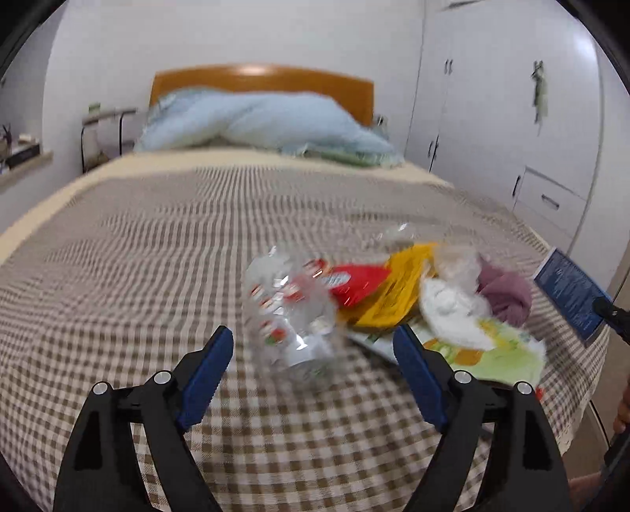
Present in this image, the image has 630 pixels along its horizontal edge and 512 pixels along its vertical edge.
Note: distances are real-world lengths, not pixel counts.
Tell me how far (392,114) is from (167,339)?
2.274 meters

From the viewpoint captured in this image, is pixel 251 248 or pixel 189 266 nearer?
pixel 189 266

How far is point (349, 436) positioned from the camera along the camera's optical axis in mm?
123

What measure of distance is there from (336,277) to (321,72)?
192.0 centimetres

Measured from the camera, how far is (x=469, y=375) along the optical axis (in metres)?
0.066

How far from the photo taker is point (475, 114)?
3.630ft

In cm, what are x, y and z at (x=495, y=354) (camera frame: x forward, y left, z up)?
(12.5, -12.8, -6.2)

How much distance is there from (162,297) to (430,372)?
225 millimetres

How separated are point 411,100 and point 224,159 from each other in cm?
186.0

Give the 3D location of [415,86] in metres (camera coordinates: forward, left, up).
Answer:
(1.618, -0.952, 1.633)

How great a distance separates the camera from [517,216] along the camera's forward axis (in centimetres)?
60.0

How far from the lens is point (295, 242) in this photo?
0.326 m

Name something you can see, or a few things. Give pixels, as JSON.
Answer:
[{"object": "clear plastic bottle", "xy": [293, 315]}, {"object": "blue box", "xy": [571, 294]}]

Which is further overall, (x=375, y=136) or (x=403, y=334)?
(x=375, y=136)

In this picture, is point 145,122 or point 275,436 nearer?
point 275,436

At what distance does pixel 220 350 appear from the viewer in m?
0.097

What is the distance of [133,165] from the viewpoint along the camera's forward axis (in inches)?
29.23

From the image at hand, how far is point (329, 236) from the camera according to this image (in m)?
0.356
